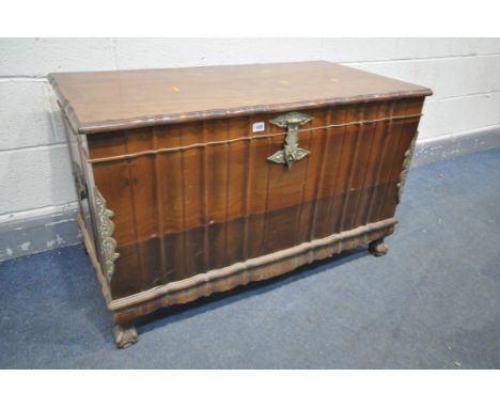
**Estimate depth: the brass escutcheon at 290,139.**
1.88 metres

**What's the depth to the chest lid at 213,93?**
1.88 metres

**Depth reading at the wooden blanket chest at 230,174?**
1.85 metres

**Is it the case that the ornate brass mount at 106,234 is closer to the camera than point 331,228?**
yes

